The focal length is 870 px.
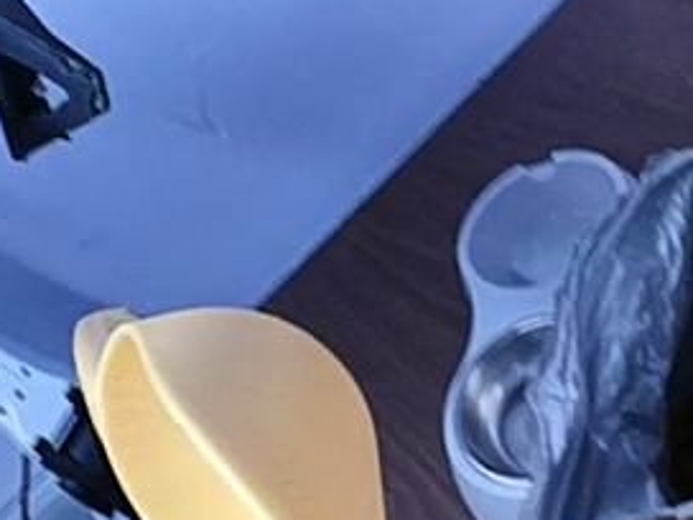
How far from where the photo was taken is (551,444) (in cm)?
19.9

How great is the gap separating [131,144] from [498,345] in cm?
41.1

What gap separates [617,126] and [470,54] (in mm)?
259

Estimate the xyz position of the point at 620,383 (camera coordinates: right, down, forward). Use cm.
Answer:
(7.5, 3.5, 22.9)

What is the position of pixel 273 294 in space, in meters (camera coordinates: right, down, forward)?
(-0.071, 0.034, 0.845)

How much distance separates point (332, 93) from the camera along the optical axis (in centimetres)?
86.5

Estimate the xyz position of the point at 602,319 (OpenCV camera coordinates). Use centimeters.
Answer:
(6.9, 1.7, 22.9)

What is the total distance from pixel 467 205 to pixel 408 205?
6.9 centimetres

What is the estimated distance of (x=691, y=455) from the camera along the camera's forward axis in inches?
13.01

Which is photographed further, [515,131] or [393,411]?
[515,131]

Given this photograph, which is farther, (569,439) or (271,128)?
(271,128)

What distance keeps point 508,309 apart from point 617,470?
362mm

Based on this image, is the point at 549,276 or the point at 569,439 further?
the point at 549,276

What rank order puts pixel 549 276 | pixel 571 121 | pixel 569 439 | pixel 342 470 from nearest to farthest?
pixel 342 470 → pixel 569 439 → pixel 549 276 → pixel 571 121

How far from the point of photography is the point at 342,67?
2.824 feet

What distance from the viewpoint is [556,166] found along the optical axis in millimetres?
652

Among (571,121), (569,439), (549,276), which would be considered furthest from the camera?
(571,121)

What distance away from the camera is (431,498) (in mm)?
579

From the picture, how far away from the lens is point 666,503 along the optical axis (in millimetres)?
227

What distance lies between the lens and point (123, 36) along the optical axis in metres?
0.751

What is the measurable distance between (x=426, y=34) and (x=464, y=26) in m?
0.049

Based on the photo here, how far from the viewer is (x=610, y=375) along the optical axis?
0.228m

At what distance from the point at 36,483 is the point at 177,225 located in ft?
1.024
